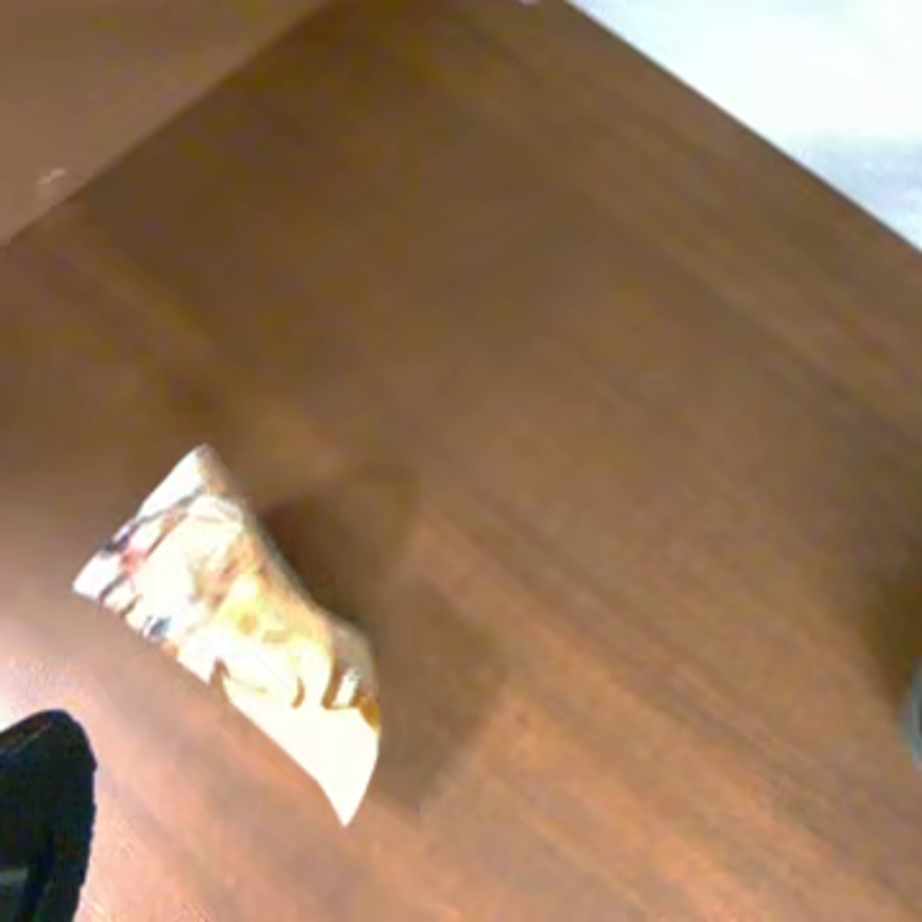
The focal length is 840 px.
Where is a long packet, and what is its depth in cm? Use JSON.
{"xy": [188, 574], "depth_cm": 45.8}
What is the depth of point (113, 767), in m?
0.47
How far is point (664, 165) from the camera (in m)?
0.67
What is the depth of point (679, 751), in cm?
51.8
